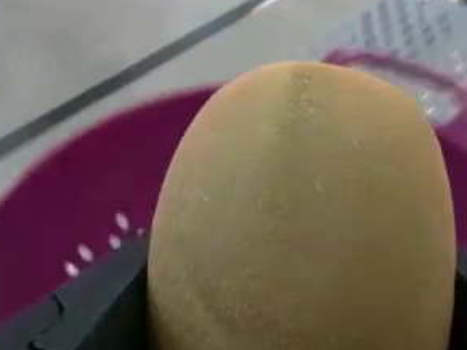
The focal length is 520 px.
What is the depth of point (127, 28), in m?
2.06
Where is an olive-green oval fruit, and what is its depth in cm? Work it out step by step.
Location: (305, 249)
Opposite edges: (150, 253), (454, 253)
Apparent size = 454 - 150 = 304 px
Real size ≈ 4.9 cm
Depth = focal length · real size / apparent size = 520 · 4.9 / 304 = 8.4 cm
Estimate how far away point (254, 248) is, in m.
0.08
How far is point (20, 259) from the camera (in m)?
0.15
